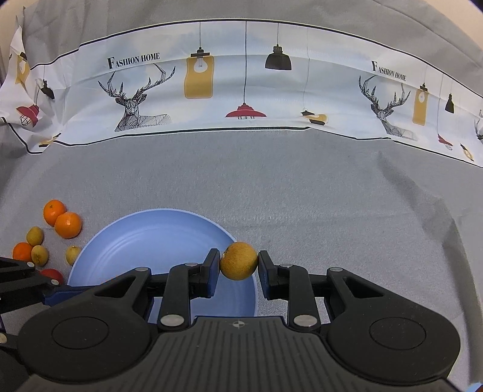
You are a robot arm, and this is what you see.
### Would a ruler show the small brownish-yellow round fruit near column 238, row 261 as wider than 6 centimetres? Write 1 for yes and 0 for no.
0

### What's the depth of the red tomato in this frame, in cm? Write numbers in words.
nineteen centimetres

### The light blue plate and the small brownish-yellow round fruit near column 238, row 261: which of them is farther from the lens?
the light blue plate

